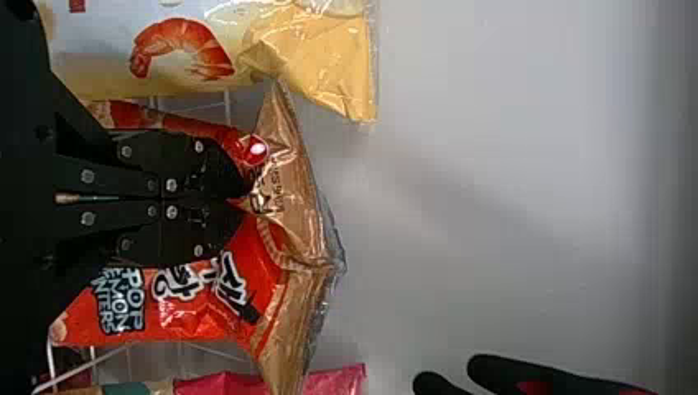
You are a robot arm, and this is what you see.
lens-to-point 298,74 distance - 16.0 cm
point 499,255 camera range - 18.4 cm
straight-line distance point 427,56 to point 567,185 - 9.4 cm
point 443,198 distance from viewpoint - 19.4 cm
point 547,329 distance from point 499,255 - 4.3 cm
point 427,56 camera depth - 18.8 cm
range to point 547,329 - 17.8 cm
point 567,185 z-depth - 16.6 cm
